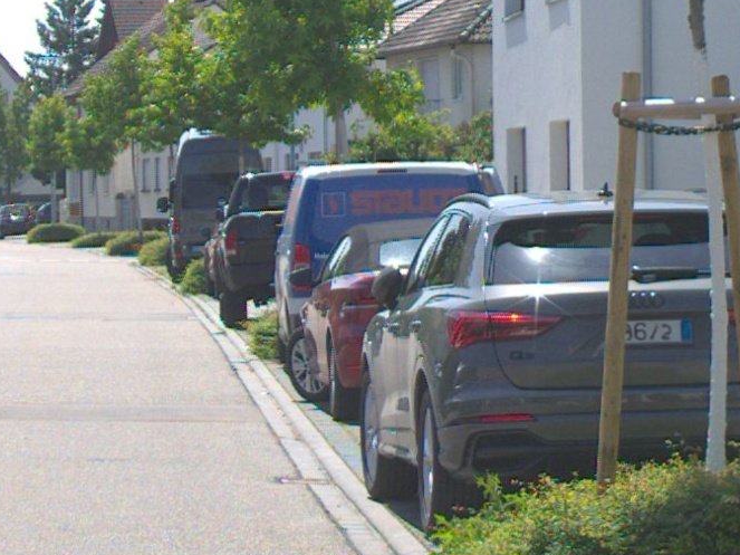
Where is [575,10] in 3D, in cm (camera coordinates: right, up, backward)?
(255, 330, -4776)

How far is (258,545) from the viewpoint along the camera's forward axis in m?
18.0

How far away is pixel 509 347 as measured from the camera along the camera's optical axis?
17090 millimetres

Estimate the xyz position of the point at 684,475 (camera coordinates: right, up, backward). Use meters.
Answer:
(1.34, -0.84, -16.36)

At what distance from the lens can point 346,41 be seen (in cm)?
3902

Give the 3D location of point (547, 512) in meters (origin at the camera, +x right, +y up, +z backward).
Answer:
(0.69, -0.90, -14.94)

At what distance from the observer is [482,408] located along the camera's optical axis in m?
17.0

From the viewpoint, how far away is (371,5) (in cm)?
3814

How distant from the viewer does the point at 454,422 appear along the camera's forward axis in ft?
59.1

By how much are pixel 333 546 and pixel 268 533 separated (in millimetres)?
751

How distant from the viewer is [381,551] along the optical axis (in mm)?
17851

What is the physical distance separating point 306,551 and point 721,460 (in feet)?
13.1

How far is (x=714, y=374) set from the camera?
17.0m

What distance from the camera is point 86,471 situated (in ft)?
76.0
